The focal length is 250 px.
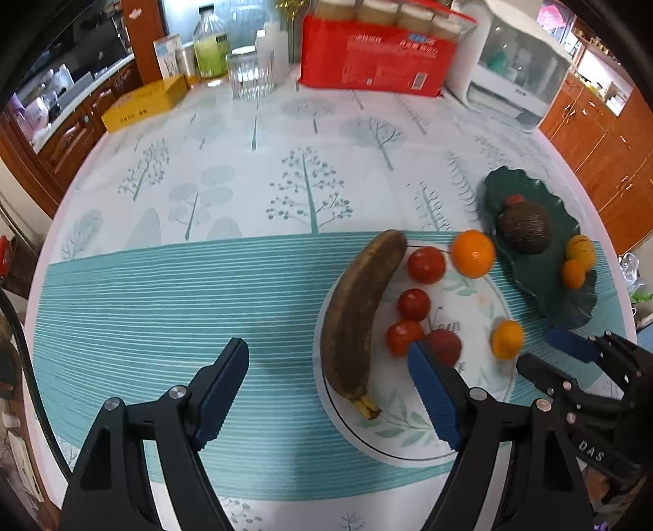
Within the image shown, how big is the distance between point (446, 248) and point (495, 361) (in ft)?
0.400

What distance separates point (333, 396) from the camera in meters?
0.172

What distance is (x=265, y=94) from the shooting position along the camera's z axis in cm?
34.3

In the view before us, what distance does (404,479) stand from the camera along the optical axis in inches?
5.66

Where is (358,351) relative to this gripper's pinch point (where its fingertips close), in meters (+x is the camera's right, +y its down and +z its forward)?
(0.022, 0.015, 0.029)

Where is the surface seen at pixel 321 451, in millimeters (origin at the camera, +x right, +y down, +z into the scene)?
(-3, 130, 154)

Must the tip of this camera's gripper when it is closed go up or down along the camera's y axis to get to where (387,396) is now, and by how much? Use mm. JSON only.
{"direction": "down", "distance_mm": 57}

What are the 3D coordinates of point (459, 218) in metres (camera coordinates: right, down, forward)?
(0.151, -0.065, 0.249)

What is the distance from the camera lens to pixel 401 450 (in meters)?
0.155

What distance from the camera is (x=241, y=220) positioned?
23.0 cm

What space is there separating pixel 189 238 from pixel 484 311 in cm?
29.5

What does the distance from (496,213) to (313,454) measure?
0.980 ft

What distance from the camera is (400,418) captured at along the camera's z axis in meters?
0.166

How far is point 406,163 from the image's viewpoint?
0.278 metres

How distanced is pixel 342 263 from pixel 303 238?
1.69 inches

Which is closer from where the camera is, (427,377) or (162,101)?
(427,377)

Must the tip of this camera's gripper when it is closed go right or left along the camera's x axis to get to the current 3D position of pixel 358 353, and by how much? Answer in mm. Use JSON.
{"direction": "right", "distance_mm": 22}

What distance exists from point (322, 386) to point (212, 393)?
0.116 m

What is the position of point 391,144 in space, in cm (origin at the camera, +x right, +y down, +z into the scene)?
(8.8, -17.5, 29.3)

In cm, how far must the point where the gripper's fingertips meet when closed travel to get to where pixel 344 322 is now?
3.5

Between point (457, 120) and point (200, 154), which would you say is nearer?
point (200, 154)

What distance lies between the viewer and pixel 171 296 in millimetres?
194

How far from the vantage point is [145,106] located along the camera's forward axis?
0.304m

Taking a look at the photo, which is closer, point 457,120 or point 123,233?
point 123,233

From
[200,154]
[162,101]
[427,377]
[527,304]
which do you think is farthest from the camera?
[162,101]

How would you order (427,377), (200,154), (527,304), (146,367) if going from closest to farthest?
(427,377) < (146,367) < (527,304) < (200,154)

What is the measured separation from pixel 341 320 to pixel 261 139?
25.5 centimetres
